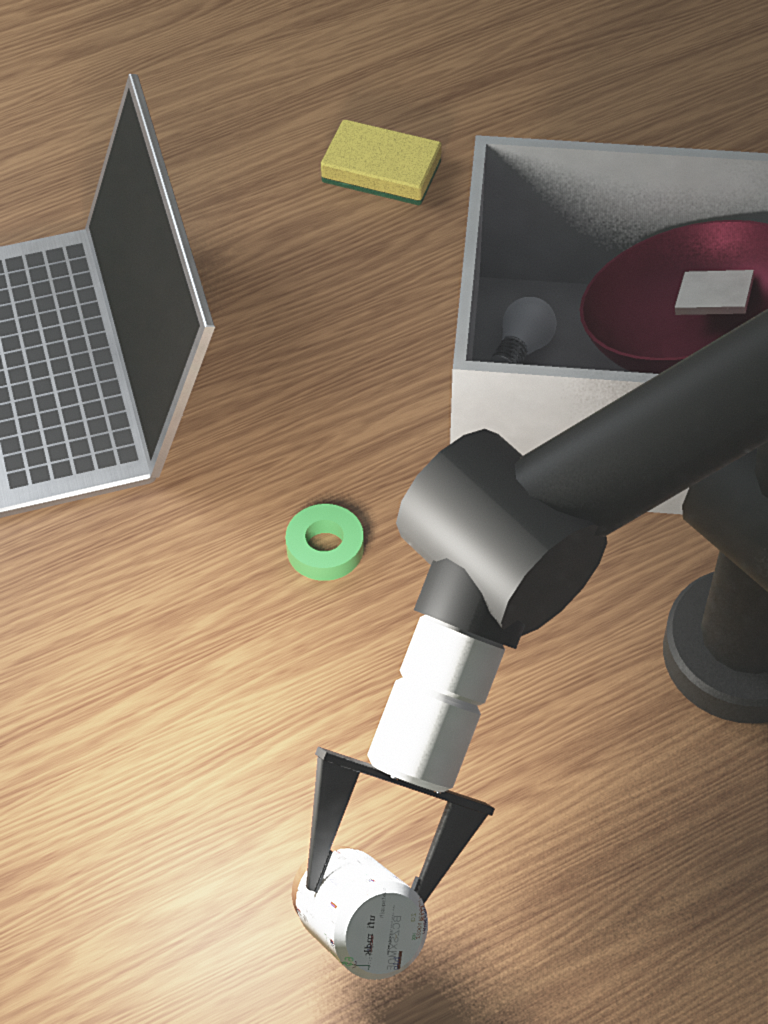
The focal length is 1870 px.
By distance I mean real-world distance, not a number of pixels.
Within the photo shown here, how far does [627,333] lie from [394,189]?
300mm

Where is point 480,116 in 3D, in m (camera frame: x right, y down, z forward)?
(0.096, -0.393, 1.855)

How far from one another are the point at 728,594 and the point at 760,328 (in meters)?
0.25

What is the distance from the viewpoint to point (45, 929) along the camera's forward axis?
136.5 cm

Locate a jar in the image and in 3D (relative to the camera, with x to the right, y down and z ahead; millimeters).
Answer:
[362, 915], at (-14, 260, 1205)

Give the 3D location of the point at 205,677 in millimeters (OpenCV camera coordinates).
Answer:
(-142, 132, 1487)

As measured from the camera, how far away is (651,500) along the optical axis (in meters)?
1.23

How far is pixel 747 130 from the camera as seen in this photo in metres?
1.84

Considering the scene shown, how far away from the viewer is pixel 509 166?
1.61m

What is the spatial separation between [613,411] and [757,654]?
293 mm

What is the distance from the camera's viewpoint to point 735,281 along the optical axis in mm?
1600

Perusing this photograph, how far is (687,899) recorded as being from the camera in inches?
54.11

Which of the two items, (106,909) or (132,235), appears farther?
(132,235)

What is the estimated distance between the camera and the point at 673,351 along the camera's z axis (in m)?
1.60

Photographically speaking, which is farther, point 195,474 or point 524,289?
point 524,289

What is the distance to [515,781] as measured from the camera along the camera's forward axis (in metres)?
1.43

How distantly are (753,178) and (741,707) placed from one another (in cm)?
46.5

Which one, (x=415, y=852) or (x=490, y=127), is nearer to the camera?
(x=415, y=852)
